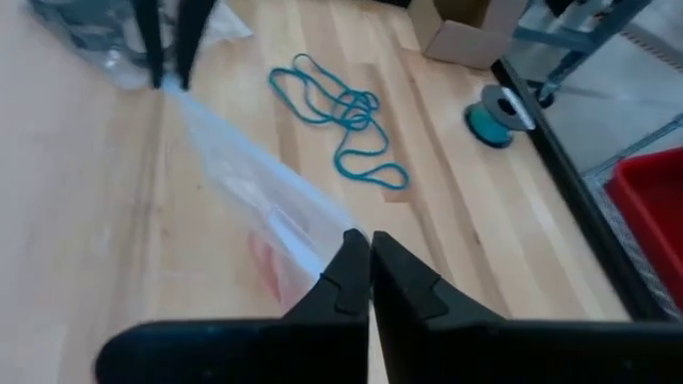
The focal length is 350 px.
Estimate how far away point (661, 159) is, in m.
1.257
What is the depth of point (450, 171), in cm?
35.4
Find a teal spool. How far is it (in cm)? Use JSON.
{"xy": [489, 131], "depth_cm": 38.9}
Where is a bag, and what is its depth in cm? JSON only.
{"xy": [93, 25], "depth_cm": 28.8}
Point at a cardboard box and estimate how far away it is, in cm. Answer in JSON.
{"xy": [463, 27], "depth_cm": 41.5}
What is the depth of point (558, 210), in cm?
37.8
